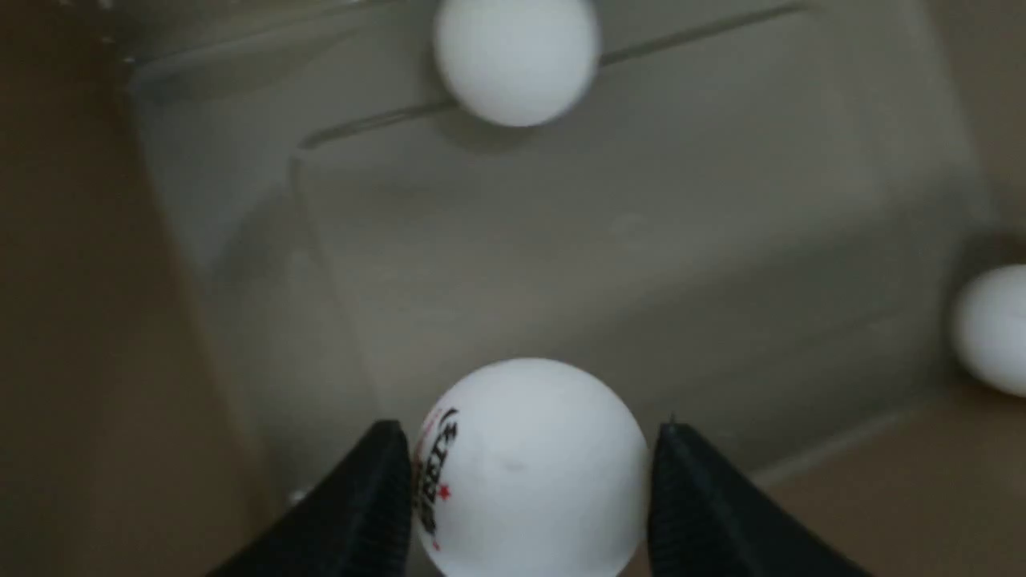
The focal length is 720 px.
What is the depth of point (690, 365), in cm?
21.5
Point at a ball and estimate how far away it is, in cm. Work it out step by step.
Position in the image: (518, 46)
Edge pixels: (438, 63), (597, 63)
Size in the image = 597 - 438 = 159 px
Real size ≈ 4.1 cm
Distance = focal length × real size / size in the image = 720 × 4.1 / 159 = 18.6 cm
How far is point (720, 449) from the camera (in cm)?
21.7
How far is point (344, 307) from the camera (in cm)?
19.3
